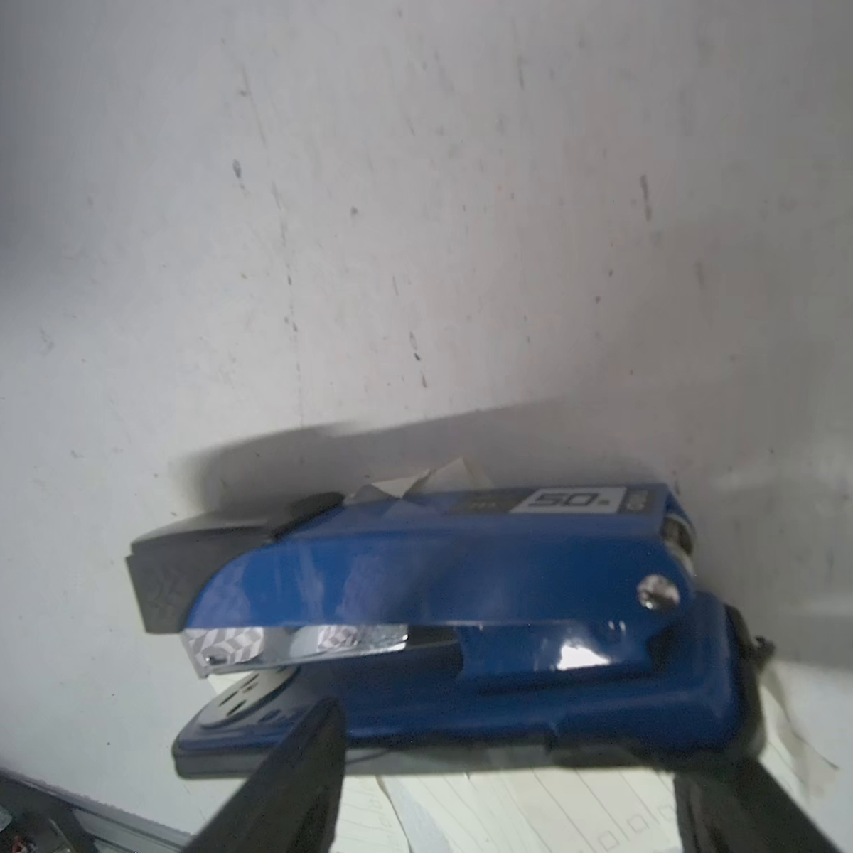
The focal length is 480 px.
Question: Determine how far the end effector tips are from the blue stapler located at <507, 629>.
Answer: Distance is 2.4 centimetres.

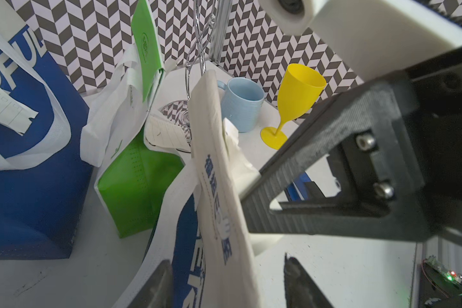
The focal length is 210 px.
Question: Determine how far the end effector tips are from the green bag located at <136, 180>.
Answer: Distance is 17.8 centimetres.

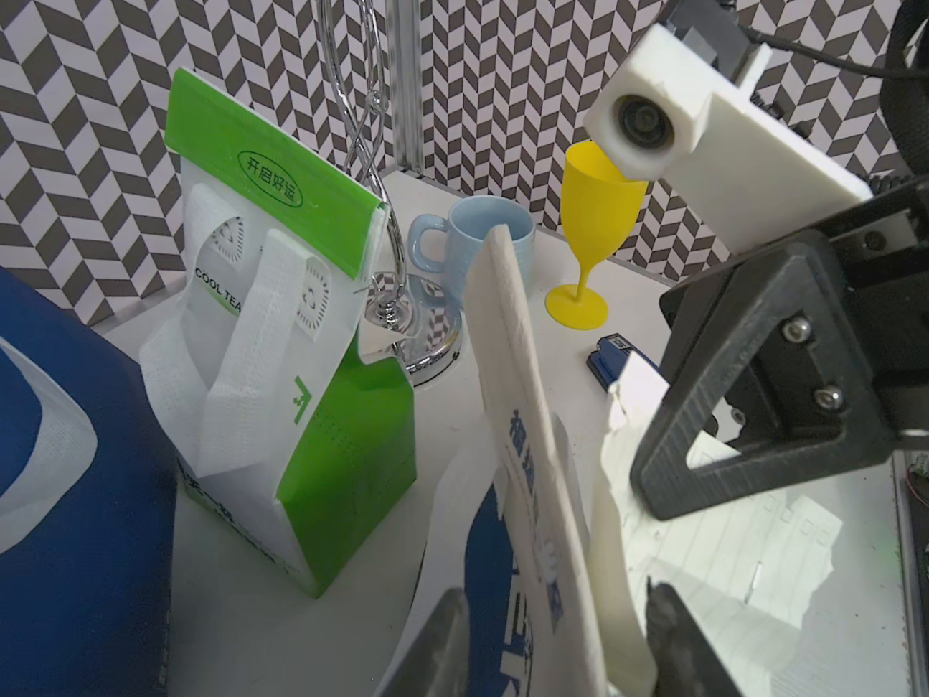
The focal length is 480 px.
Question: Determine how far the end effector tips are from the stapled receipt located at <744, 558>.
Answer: Distance is 7.2 centimetres.

